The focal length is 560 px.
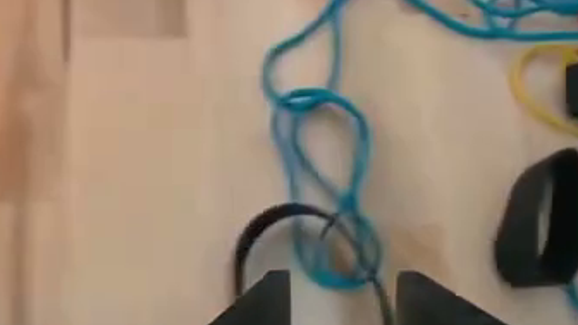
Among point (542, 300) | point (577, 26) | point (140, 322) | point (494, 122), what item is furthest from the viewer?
point (577, 26)

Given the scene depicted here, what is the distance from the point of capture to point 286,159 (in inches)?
7.93

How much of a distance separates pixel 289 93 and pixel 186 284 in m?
0.08

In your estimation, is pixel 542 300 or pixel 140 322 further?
pixel 542 300

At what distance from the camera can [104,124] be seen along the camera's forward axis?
0.643 feet

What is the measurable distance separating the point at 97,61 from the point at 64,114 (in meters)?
0.02

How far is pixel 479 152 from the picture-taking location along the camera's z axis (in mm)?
215

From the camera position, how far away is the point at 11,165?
0.609 feet

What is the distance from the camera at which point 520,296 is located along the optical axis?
0.20 meters

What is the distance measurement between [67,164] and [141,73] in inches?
1.69

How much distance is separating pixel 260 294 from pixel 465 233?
0.13 m

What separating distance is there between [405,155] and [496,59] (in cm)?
6.3

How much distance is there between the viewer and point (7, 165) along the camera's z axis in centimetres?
18.5

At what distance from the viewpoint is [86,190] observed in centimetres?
18.6

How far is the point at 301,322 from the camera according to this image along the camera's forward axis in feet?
0.59

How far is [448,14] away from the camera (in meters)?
0.24

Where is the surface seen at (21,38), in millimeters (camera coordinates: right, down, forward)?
(-96, -44, 204)

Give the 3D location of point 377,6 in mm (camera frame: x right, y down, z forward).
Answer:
(37, -65, 235)

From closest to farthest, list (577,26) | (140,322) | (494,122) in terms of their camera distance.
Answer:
(140,322) < (494,122) < (577,26)

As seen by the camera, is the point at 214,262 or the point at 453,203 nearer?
the point at 214,262

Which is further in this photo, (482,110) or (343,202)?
(482,110)

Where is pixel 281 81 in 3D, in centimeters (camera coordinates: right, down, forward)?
(-0.3, -3.0, 21.4)

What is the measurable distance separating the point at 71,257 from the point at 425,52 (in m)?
0.15
